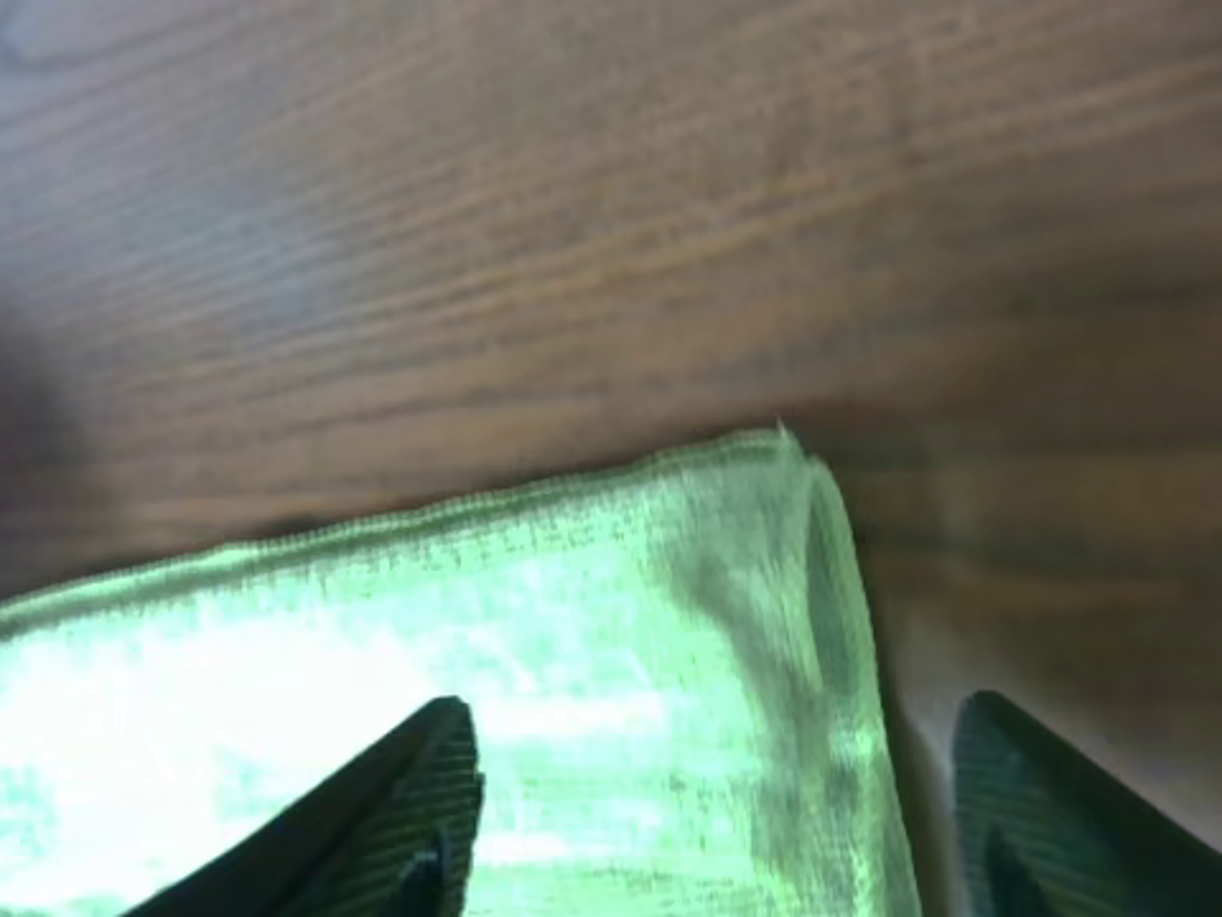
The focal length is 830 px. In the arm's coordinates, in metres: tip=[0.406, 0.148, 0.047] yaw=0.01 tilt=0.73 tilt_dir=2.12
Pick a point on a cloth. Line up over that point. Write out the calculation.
Cloth: at (625, 602)
Where the gripper would land: (839, 706)
Gap right in the image ~ -0.044 m
Gap up in the image ~ 0.018 m
Image right, in the arm's axes = (cos(yaw), sin(yaw)) = (cos(0.01), sin(0.01)) = (1.000, 0.010)
Image up, in the arm's axes = (-sin(yaw), cos(yaw)) = (-0.010, 1.000)
Move = gap right * image right + gap up * image up = -0.044 * (1.000, 0.010) + 0.018 * (-0.010, 1.000) = (-0.044, 0.018) m
New position = tip + move = (0.406, 0.148) + (-0.044, 0.018) = (0.362, 0.166) m
Distance to move = sqrt((-0.044)**2 + 0.018**2) = 0.048 m
Lined up already (within 0.02 m)? 0.048 >= 0.02, so no
